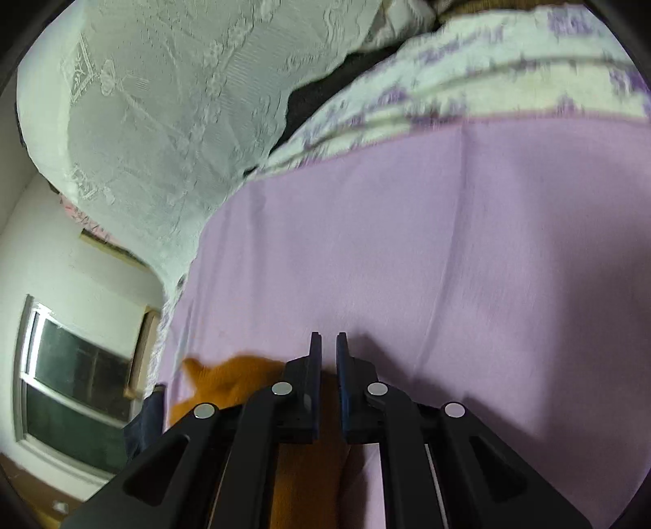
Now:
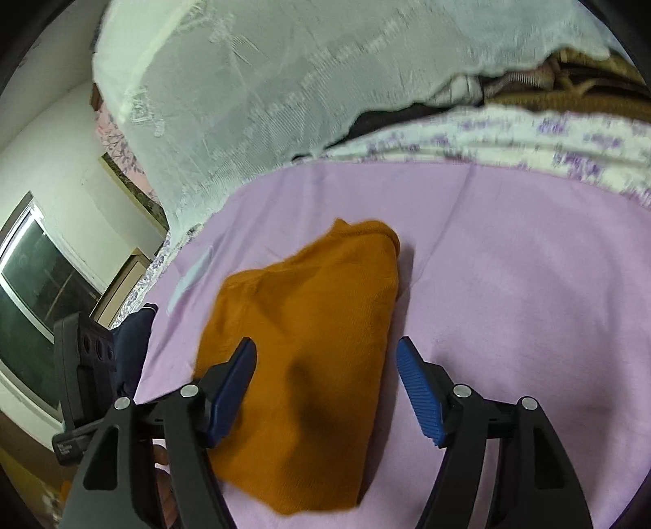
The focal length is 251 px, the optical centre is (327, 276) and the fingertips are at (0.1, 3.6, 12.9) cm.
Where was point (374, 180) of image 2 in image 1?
[315, 194]
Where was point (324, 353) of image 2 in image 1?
out of view
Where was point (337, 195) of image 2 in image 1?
[278, 230]
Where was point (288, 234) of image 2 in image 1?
[236, 302]
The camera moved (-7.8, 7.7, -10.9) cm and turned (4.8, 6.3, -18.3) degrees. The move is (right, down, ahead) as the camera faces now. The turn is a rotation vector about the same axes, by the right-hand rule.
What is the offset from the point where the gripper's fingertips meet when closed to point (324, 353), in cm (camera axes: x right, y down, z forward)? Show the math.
Same point in image 1: out of view, so can't triangulate
Depth: about 14.6 cm
Right of the camera = (x - centre x) * depth / focal length = (324 - 327) * 14.6 / 251 = -0.2 cm
Down from the camera = (y - centre y) * depth / focal length = (353 - 276) * 14.6 / 251 = 4.5 cm
From the fingertips = (right, down, depth) - fingertips = (-0.2, 4.5, 14.6) - (0.1, 3.6, 12.9) = (-0.3, 0.9, 1.7) cm
Between the fingers? maybe
